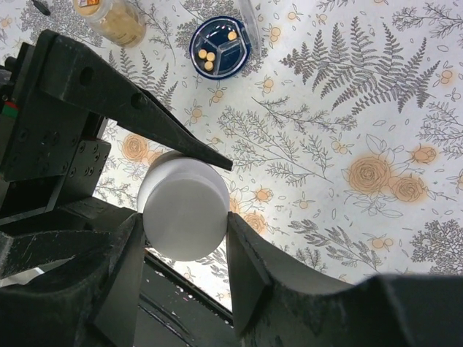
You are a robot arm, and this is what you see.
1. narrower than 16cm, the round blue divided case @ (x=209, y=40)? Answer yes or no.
yes
